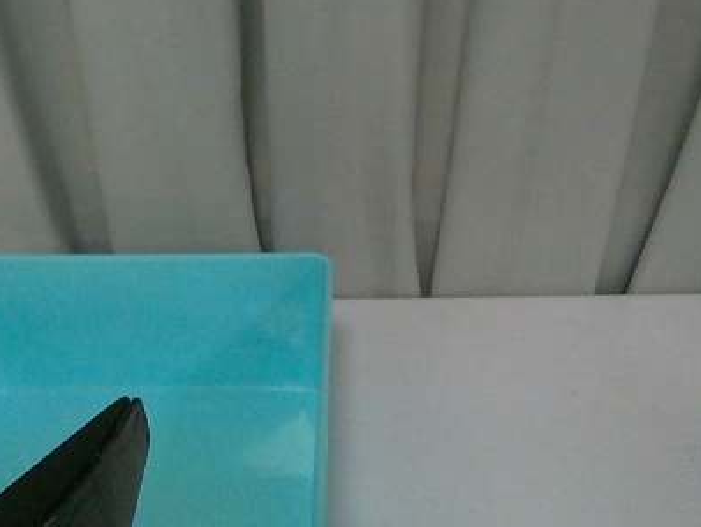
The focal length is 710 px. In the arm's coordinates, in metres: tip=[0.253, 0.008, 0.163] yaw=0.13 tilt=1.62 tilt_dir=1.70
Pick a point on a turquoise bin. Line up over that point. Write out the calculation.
Turquoise bin: pixel (0, 351)
Spot straight below the gripper: below the picture
Gap right in the picture ≈ -0.238 m
Gap up in the picture ≈ 0.299 m
Picture right, in the arm's axes = (cos(yaw), sin(yaw)) = (cos(0.13), sin(0.13)) = (0.992, 0.130)
Picture up, in the arm's axes = (-sin(yaw), cos(yaw)) = (-0.130, 0.992)
Move = gap right * picture right + gap up * picture up = -0.238 * (0.992, 0.130) + 0.299 * (-0.130, 0.992) = (-0.275, 0.266) m
New position = tip + move = (0.253, 0.008) + (-0.275, 0.266) = (-0.022, 0.274) m
Distance to move = sqrt((-0.275)^2 + 0.266^2) = 0.383 m
Already lined up (within 0.02 m)? 0.383 >= 0.02, so no
